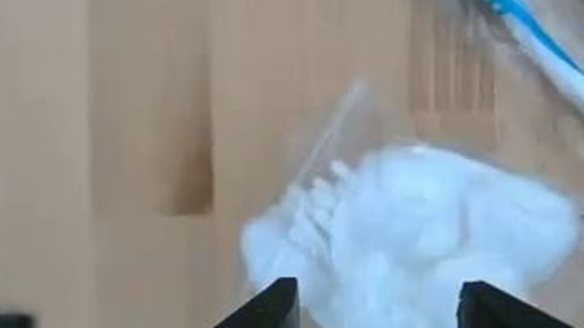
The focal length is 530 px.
the spot at [274, 322] camera depth (m):
0.082
nearest to cam (the spot at [571, 27]|the spot at [176, 236]):
spot at [571, 27]
depth at the spot at [509, 235] (m):
0.144
extra depth of the spot at [118, 153] over the spot at [484, 207] (m):
0.046
range the spot at [571, 27] to the spot at [463, 310] (m):
0.104
